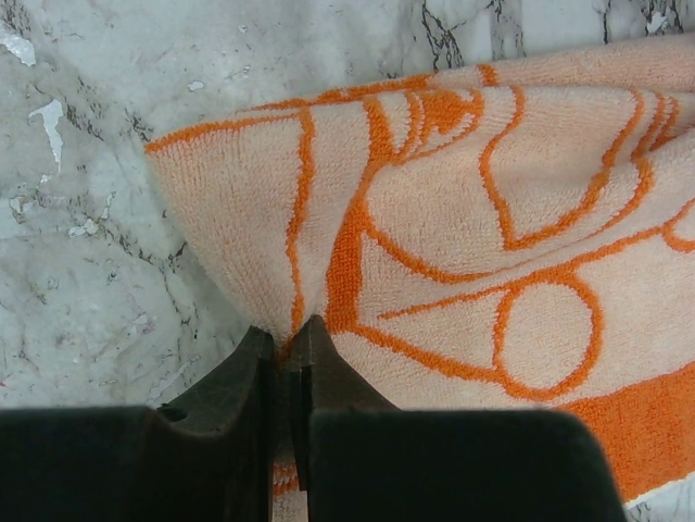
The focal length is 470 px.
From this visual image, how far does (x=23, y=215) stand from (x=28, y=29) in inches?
2.14

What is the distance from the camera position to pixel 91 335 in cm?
14.3

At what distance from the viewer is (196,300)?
15.1 cm

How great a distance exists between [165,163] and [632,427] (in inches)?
7.40

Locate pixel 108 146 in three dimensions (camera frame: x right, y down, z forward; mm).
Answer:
(-74, -35, 139)

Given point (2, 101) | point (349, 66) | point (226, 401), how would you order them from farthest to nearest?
point (349, 66) > point (2, 101) > point (226, 401)

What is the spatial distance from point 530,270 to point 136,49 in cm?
14.6

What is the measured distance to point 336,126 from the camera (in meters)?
0.136

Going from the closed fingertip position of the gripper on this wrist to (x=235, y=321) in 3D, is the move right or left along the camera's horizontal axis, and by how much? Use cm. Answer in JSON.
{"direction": "left", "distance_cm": 2.0}

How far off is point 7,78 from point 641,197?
8.03 inches

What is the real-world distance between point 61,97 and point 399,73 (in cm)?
10.9

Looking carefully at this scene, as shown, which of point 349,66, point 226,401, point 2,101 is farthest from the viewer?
point 349,66

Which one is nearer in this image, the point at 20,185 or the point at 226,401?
the point at 226,401

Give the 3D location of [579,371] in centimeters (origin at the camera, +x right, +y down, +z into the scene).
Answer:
(8.2, 3.9, 17.3)

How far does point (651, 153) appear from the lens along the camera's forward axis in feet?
0.551

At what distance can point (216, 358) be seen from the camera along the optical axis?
15.5 cm

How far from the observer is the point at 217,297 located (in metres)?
0.153

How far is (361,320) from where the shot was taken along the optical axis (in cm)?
15.1

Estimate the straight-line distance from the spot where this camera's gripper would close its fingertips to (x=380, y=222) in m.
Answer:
0.043

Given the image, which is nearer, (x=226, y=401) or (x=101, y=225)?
(x=226, y=401)

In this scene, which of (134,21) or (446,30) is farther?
(446,30)

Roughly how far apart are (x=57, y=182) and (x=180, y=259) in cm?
4.3

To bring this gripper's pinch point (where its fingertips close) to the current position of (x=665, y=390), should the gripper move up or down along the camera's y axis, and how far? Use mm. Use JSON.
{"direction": "down", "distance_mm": 30}

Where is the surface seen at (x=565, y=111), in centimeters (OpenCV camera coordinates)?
(7.0, -4.8, 15.7)

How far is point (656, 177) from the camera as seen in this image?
0.164 meters

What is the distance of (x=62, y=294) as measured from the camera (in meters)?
0.139

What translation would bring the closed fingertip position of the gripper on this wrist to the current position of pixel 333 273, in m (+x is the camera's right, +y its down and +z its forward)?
(0.014, -0.015, 0.000)
